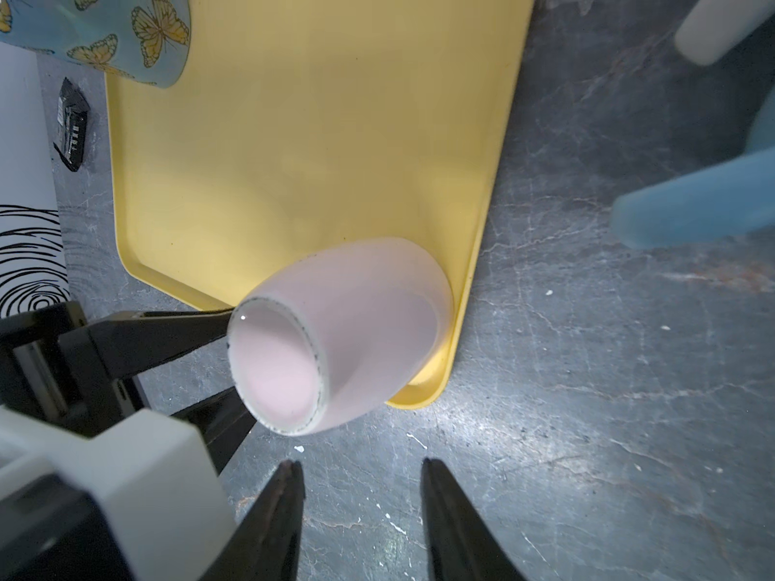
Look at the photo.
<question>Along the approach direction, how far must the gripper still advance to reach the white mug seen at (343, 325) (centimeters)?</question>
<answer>around 3.8 cm</answer>
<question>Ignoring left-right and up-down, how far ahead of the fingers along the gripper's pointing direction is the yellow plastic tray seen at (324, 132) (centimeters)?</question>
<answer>around 17.2 cm</answer>
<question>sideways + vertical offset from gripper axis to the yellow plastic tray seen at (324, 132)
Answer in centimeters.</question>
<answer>left 2.1 cm / up 7.8 cm</answer>
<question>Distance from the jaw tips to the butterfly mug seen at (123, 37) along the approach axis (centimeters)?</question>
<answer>around 22.3 cm</answer>
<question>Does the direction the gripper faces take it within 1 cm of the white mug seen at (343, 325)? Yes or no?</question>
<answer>no</answer>
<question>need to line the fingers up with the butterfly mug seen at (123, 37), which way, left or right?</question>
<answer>left</answer>
